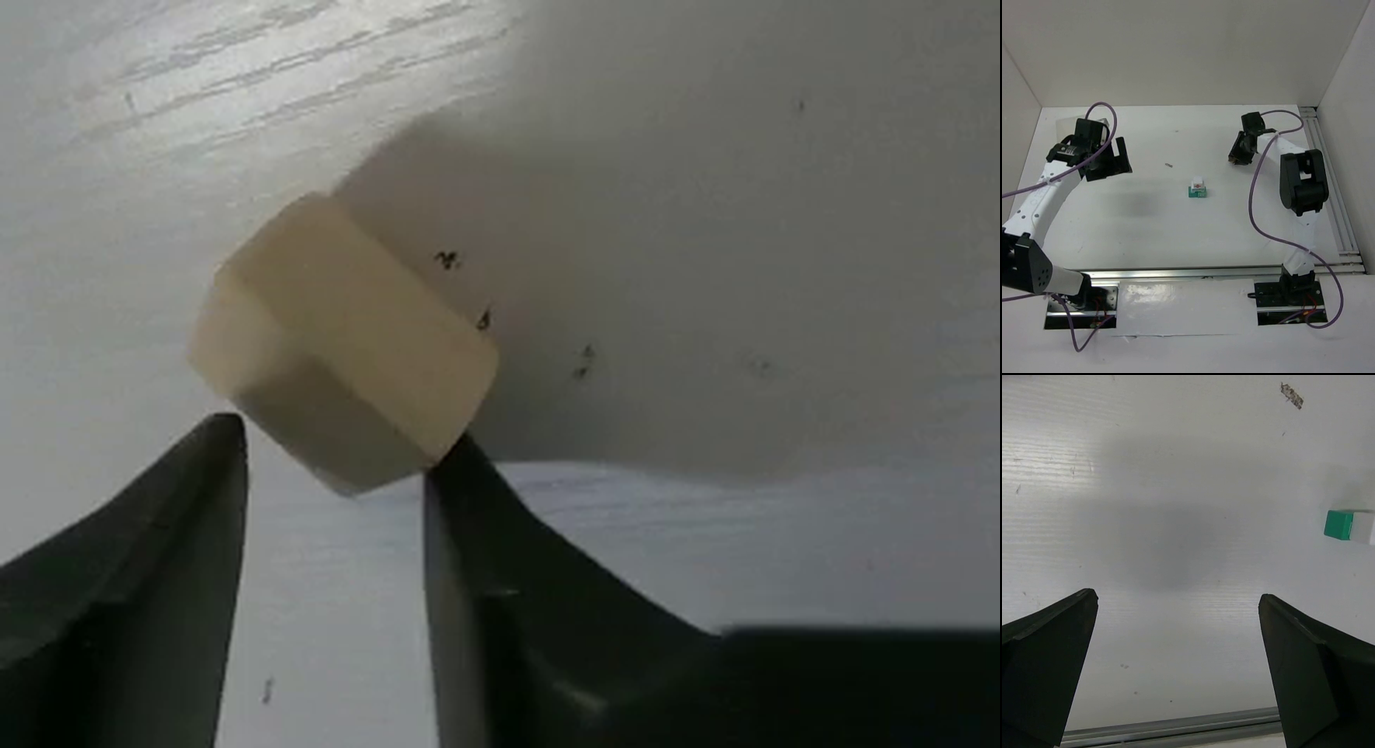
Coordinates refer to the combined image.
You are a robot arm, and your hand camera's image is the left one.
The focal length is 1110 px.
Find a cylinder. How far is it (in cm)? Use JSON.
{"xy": [343, 375], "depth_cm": 12.4}
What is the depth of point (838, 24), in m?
0.113
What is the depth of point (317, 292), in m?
0.127
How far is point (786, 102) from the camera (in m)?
0.118
